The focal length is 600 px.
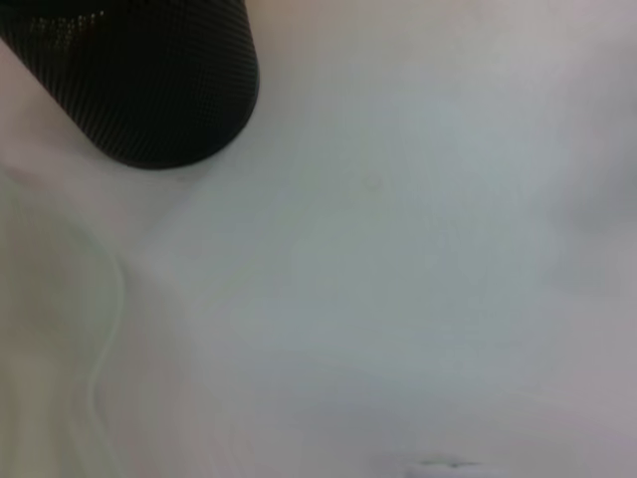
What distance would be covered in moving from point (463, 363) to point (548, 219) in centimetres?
6.6

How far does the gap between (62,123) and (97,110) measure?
0.198ft

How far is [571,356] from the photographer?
220 millimetres

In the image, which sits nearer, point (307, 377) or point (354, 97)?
point (307, 377)

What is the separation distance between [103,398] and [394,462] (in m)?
0.11

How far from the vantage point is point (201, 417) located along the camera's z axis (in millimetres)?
221

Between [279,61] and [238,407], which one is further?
[279,61]

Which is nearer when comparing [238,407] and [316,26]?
[238,407]

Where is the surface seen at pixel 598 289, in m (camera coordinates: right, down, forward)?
(0.106, 0.018, 0.227)

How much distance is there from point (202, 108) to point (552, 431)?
168 millimetres

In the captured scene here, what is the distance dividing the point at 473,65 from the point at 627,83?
0.204 ft

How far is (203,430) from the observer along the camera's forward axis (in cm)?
21.9

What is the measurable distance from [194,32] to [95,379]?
129 millimetres

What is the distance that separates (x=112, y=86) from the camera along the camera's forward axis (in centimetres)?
19.0

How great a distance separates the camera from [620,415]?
214 mm

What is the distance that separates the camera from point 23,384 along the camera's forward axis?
0.23m

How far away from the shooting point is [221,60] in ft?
0.68

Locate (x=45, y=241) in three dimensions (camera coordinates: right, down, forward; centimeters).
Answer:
(-10.3, 0.0, 23.7)

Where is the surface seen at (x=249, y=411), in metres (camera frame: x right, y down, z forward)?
(-0.023, 0.062, 0.220)

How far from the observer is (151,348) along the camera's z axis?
0.23m

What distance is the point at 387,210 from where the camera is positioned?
239 mm
